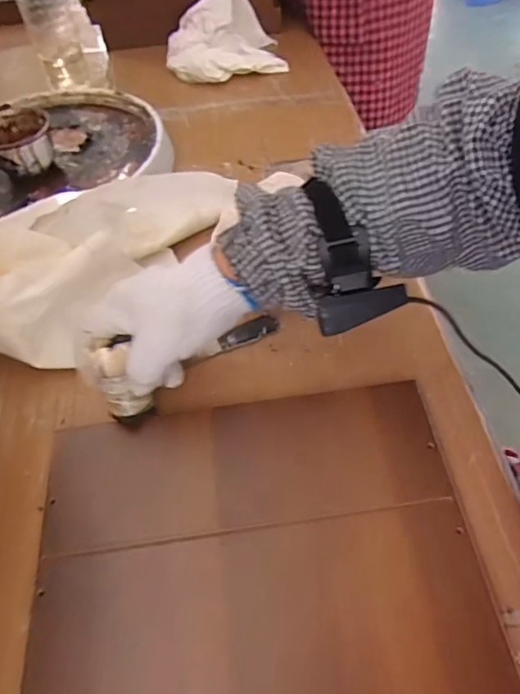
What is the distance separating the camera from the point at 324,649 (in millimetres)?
317

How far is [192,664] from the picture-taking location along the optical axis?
1.045 ft

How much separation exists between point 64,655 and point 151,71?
0.858 metres

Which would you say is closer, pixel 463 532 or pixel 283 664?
pixel 283 664

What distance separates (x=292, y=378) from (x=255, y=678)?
0.224 metres

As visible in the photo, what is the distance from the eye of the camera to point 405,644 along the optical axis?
1.029ft

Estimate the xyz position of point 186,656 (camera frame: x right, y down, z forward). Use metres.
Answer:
(-0.047, 0.196, 0.321)

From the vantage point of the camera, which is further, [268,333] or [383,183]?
[268,333]

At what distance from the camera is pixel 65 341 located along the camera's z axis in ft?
1.487

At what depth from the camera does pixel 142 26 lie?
0.896m

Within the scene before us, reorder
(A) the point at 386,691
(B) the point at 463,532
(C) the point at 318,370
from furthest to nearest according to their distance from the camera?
(C) the point at 318,370, (B) the point at 463,532, (A) the point at 386,691

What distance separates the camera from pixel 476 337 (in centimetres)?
150.2

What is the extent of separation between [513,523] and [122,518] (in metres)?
0.285

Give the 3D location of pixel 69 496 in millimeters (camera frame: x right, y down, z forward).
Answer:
(-143, 113, 383)

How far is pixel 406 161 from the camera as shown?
0.331 m

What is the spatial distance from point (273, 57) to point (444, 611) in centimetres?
79.4

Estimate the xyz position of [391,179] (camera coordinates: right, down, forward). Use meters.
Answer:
(0.087, -0.110, 0.333)

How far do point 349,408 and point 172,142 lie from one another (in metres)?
0.438

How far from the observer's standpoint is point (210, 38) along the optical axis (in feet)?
2.533

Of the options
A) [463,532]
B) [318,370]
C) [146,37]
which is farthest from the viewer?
[146,37]

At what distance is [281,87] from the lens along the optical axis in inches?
30.20

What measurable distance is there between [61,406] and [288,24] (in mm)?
820
